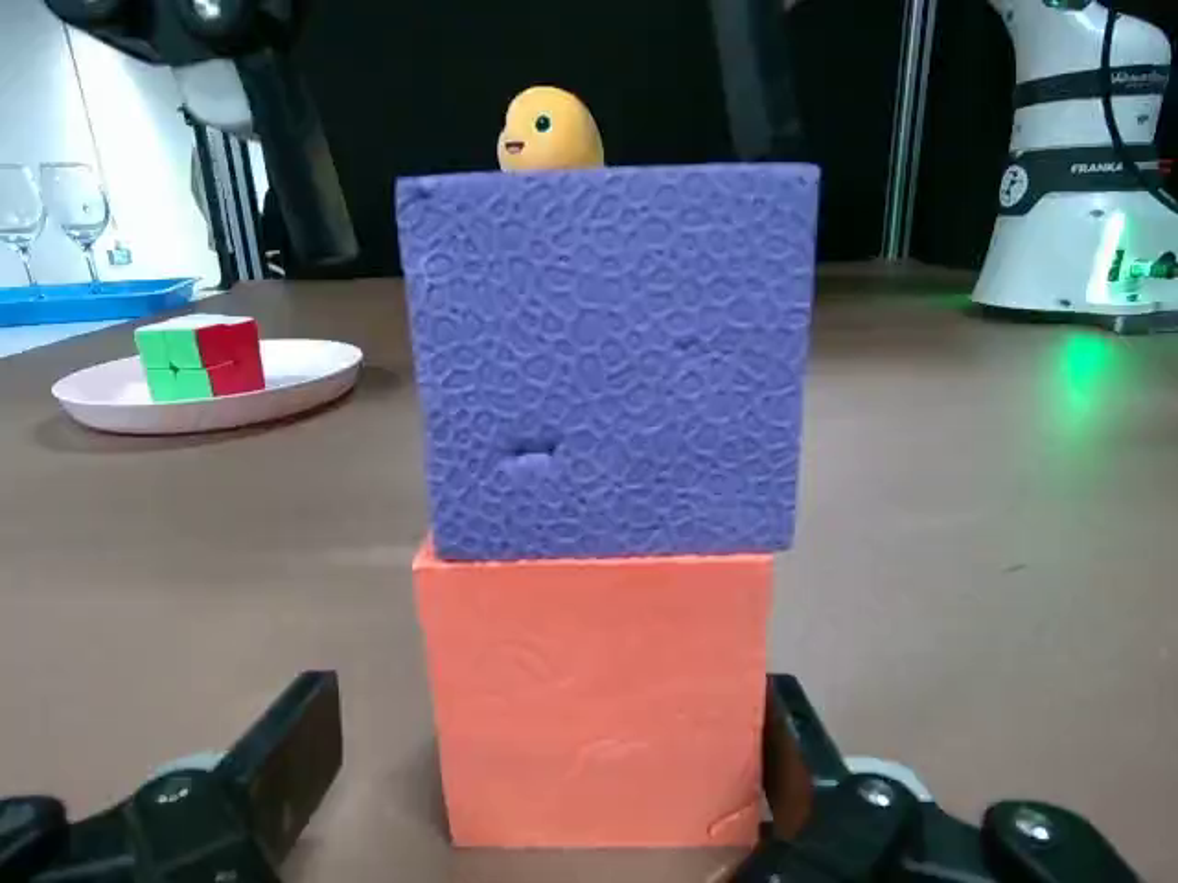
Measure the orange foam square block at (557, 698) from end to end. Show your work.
Physical size: about 5.9 cm
Opposite edges: (433, 694), (763, 706)
Size in the image = sqrt((763 - 433)^2 + (706 - 694)^2) = 330 px
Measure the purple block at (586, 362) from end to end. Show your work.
Physical size: about 5.8 cm
Opposite edges: (417, 367), (805, 357)
Size in the image = sqrt((805 - 417)^2 + (367 - 357)^2) = 388 px
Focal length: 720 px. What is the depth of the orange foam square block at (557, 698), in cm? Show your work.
Distance = focal length * physical size / size in the image = 720 * 5.9 / 330 = 12.9 cm
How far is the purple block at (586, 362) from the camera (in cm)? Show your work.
Distance = focal length * physical size / size in the image = 720 * 5.8 / 388 = 10.8 cm
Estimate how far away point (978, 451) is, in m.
0.35
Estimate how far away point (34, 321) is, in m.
0.91
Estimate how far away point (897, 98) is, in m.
1.24
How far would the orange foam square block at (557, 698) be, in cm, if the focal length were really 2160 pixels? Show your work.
Distance = focal length * physical size / size in the image = 2160 * 5.9 / 330 = 38.6 cm
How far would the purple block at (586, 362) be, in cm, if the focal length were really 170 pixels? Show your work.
Distance = focal length * physical size / size in the image = 170 * 5.8 / 388 = 2.5 cm
